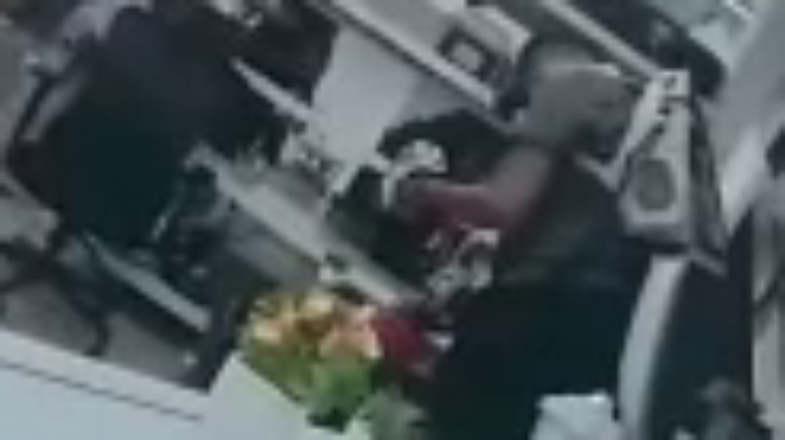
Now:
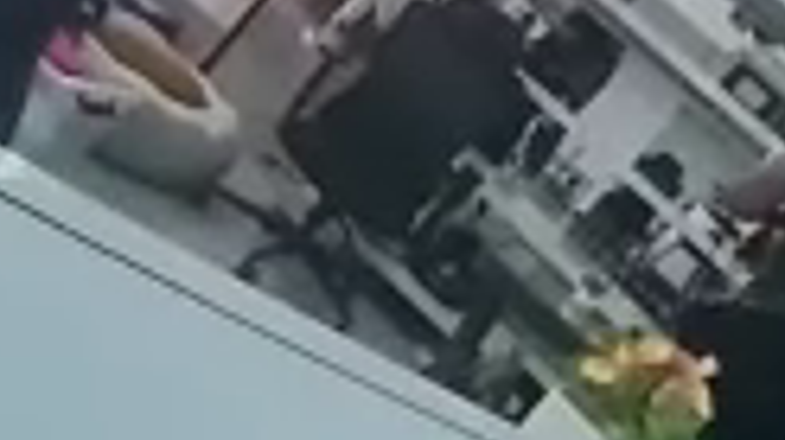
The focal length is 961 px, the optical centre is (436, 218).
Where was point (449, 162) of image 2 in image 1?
[182, 163]
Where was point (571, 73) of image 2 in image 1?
[292, 58]
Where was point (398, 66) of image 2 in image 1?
[118, 75]
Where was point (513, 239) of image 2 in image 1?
[255, 230]
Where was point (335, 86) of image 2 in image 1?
[57, 104]
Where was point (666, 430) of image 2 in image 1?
[335, 374]
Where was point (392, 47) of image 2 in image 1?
[110, 57]
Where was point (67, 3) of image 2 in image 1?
out of view
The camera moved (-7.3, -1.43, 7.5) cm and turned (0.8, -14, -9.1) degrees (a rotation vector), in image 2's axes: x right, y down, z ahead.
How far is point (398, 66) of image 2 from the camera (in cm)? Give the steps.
Match in image 1: (118, 75)
Lens distortion: too large to triangulate
Estimated depth ≈ 310.7 cm
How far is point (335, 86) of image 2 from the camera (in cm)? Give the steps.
Match in image 1: (57, 104)
Lens distortion: too large to triangulate
Estimated depth ≈ 306.3 cm
